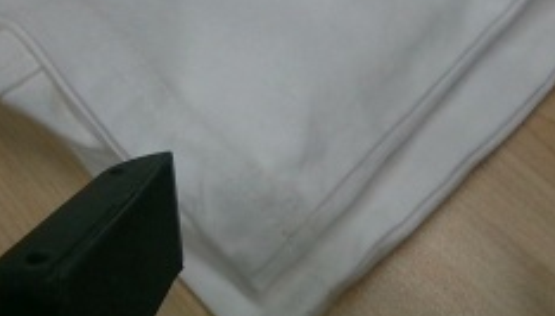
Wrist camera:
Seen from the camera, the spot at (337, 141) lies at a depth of 5 inches.
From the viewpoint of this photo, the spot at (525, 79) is 5 inches away.
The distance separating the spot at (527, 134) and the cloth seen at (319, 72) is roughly 2 inches.
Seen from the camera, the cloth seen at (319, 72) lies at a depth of 5 inches.
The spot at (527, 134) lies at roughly 5 inches from the camera.
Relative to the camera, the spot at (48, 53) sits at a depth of 5 inches.
